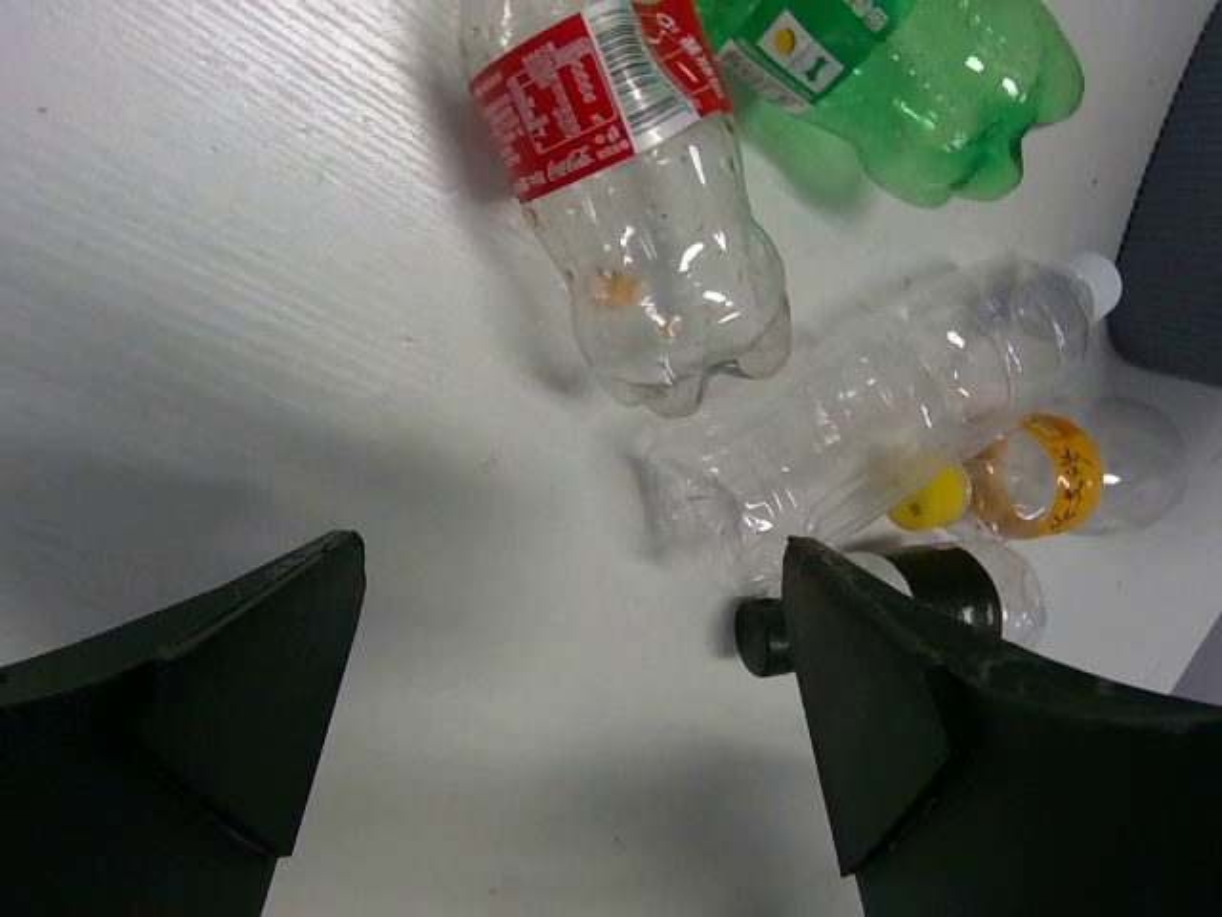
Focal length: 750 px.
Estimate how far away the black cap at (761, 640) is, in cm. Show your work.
Real size ≈ 3.2 cm
Endpoints: (754, 601), (769, 677)
Size in pixels = sqrt((769 - 754)^2 + (677 - 601)^2) = 77 px
Depth = focal length * real size / size in pixels = 750 * 3.2 / 77 = 31.2 cm
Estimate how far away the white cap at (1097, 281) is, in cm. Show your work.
Real size ≈ 2.5 cm
Endpoints: (1082, 255), (1112, 308)
Size in pixels = sqrt((1112 - 1082)^2 + (308 - 255)^2) = 61 px
Depth = focal length * real size / size in pixels = 750 * 2.5 / 61 = 30.7 cm
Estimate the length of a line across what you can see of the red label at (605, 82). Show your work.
Real size ≈ 5.6 cm
Endpoints: (493, 132), (703, 40)
Size in pixels = sqrt((703 - 493)^2 + (132 - 40)^2) = 229 px
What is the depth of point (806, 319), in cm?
28.6
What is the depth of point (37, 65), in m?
0.160
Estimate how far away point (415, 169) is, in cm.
20.3
